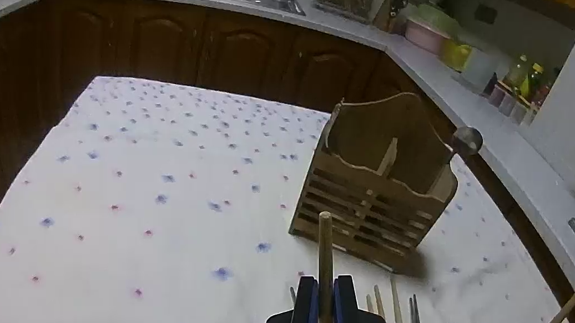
> The brown utensil holder located at <379, 171> is the destination. Which way should the flower-dotted cloth located at <139, 246> be pushed: left or right?
Right
> Fingers open to 60mm. Is the brown utensil holder located at <379, 171> narrow enough for them?
Nope
> which way does the brown utensil holder located at <379, 171> move in the image to get to the flower-dotted cloth located at <139, 246>, up or down?
Down
